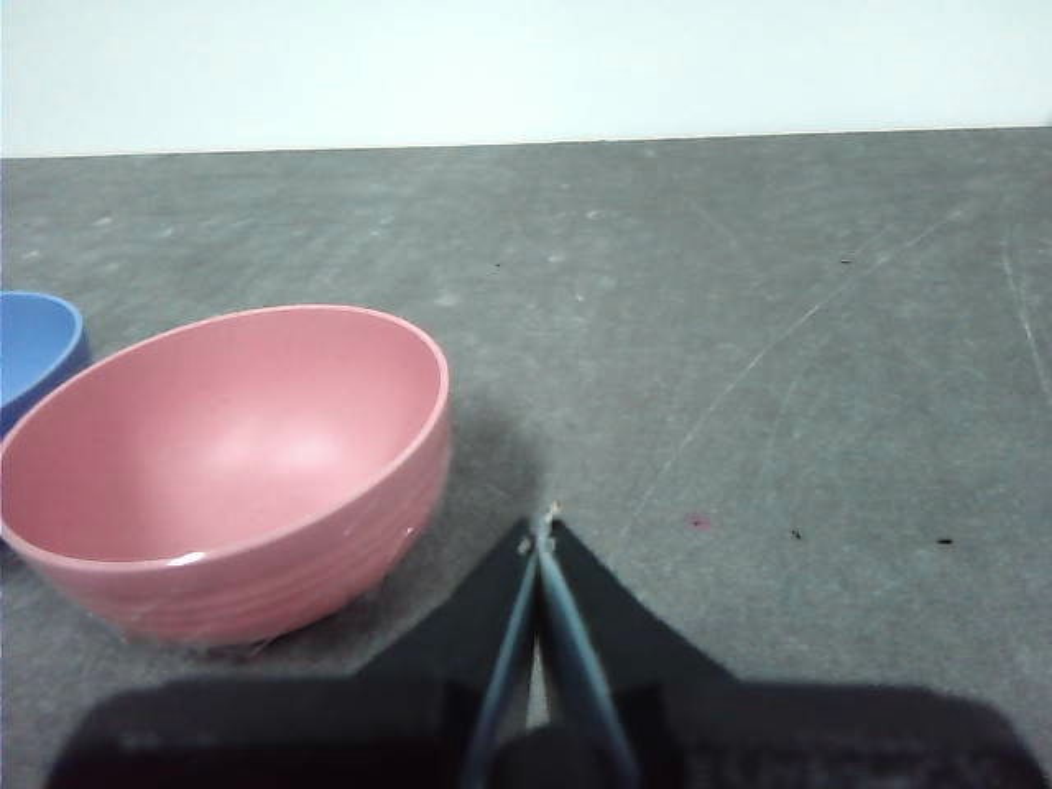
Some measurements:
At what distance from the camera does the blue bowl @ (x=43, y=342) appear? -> Around 35 centimeters.
